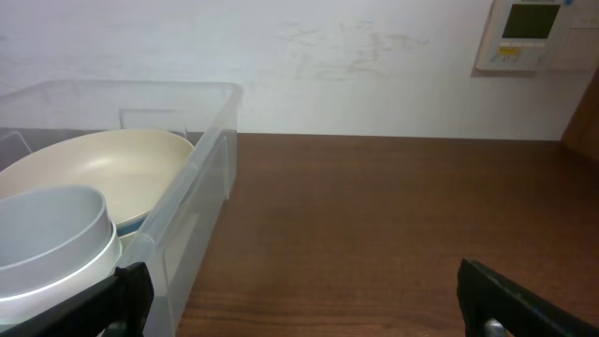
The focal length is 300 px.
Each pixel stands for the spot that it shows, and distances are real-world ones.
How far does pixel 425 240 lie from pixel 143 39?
0.560 m

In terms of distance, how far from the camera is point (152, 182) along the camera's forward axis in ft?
1.298

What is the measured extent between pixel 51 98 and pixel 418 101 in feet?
1.988

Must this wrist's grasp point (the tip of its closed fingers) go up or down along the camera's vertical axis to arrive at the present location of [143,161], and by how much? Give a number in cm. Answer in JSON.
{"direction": "up", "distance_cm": 4.3}

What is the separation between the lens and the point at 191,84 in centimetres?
43.4

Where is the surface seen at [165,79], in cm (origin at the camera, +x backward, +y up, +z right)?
(-57.5, 16.8, -25.0)

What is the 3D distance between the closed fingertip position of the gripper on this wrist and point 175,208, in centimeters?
12.4

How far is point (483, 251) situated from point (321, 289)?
0.647 feet

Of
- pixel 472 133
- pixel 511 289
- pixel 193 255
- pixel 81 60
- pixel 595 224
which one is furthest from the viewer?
pixel 472 133

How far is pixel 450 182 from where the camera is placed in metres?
0.475

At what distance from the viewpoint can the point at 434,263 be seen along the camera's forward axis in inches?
12.85

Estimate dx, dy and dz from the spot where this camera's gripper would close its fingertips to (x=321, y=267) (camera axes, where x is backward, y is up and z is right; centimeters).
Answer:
(-22.4, -7.0, 2.6)

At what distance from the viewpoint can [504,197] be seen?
441mm

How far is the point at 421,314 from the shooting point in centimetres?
27.3

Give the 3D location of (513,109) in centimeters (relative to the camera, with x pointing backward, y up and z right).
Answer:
(-59.1, 11.4, 42.6)

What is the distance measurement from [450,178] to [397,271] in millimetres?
236

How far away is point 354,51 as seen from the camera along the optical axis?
0.546m

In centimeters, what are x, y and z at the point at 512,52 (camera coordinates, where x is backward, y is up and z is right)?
(-53.1, 20.2, 38.1)

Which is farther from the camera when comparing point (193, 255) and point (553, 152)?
point (553, 152)

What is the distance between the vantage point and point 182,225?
230 millimetres

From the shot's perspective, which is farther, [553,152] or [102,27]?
[553,152]

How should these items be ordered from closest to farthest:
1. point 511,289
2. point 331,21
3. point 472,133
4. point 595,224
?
1. point 511,289
2. point 595,224
3. point 331,21
4. point 472,133

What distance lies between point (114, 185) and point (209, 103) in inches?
6.57

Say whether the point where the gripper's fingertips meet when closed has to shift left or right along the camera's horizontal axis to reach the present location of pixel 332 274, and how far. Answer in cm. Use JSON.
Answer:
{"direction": "right", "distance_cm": 3.7}

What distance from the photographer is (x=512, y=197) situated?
0.439m

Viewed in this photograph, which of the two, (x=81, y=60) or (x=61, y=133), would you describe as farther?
(x=81, y=60)

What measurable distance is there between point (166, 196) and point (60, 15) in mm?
540
